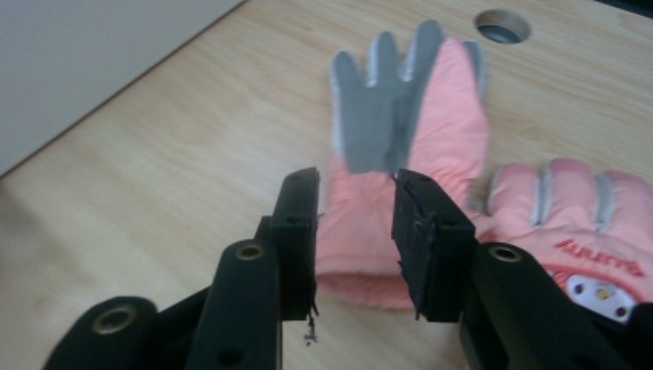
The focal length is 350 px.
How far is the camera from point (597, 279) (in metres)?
0.159

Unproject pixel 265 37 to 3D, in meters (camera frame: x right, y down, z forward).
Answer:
(-0.055, -0.133, 0.311)

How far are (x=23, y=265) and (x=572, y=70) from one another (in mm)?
422

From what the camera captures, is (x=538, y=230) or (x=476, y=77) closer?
(x=538, y=230)

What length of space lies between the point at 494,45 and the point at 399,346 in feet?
0.864

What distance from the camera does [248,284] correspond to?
2.43 inches

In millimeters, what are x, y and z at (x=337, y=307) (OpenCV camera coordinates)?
(6, 69, 195)

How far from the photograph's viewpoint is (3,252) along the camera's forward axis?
0.212m

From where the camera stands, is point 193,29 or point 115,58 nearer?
point 115,58

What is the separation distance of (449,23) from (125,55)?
0.279m

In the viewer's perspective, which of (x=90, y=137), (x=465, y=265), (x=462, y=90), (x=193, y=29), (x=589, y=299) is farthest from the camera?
(x=193, y=29)

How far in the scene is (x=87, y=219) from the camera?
0.223 m

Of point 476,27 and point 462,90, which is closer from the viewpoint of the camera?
point 462,90

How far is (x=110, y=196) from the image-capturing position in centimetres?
23.1

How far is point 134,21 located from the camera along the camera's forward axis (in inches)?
10.02

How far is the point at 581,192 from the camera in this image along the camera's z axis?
19.0 cm

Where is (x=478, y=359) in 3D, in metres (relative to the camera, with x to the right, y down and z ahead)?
(0.029, 0.033, 0.066)

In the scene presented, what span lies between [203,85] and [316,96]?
0.308 ft

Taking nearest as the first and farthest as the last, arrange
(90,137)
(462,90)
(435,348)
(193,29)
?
1. (435,348)
2. (462,90)
3. (90,137)
4. (193,29)

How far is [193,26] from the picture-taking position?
30.1 centimetres

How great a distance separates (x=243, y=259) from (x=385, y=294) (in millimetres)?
132

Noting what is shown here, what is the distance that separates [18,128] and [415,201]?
273 mm

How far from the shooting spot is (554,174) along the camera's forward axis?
0.202 m
